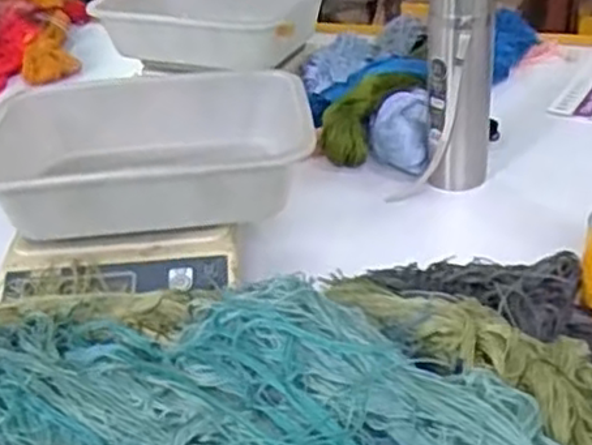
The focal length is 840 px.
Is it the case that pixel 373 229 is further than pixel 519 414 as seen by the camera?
Yes

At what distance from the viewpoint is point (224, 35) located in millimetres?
1004

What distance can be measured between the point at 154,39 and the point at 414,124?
0.368m

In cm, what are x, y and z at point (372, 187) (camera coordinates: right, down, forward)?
(8.0, -3.7, 87.8)

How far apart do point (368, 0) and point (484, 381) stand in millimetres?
2213

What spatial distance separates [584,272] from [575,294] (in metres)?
0.020

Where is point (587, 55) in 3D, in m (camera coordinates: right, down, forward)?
(0.395, -0.226, 1.151)

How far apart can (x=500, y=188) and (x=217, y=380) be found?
482 mm

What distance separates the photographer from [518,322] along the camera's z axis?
2.055 ft

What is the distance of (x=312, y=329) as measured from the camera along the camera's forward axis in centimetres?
50.7

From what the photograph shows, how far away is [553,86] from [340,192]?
1.235 ft

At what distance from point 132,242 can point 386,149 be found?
0.323m

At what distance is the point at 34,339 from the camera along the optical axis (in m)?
0.552

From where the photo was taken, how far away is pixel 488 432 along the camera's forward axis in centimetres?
44.5

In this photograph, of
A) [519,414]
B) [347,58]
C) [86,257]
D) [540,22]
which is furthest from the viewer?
[540,22]

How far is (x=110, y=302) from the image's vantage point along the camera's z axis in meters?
0.635

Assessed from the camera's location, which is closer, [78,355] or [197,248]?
[78,355]

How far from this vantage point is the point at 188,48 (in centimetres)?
104.4

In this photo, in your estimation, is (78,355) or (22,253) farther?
(22,253)

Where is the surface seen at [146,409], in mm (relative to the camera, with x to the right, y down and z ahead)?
(-84, 105, 469)

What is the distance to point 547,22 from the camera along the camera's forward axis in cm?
228.5

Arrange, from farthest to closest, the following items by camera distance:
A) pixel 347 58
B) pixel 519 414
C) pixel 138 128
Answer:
pixel 347 58 > pixel 138 128 > pixel 519 414

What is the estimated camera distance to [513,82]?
1.090 meters
